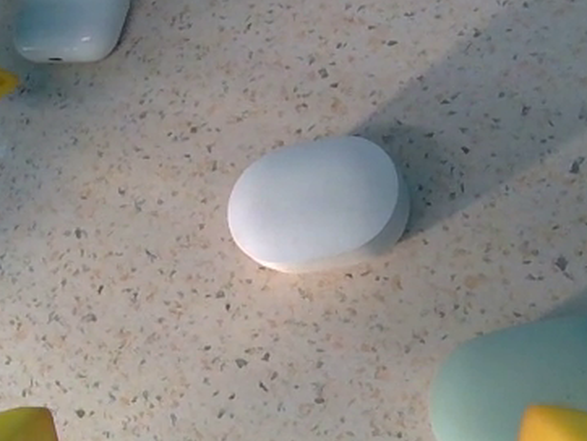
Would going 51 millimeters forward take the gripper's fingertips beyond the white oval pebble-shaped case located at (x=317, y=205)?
no

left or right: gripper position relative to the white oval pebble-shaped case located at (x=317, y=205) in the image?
left

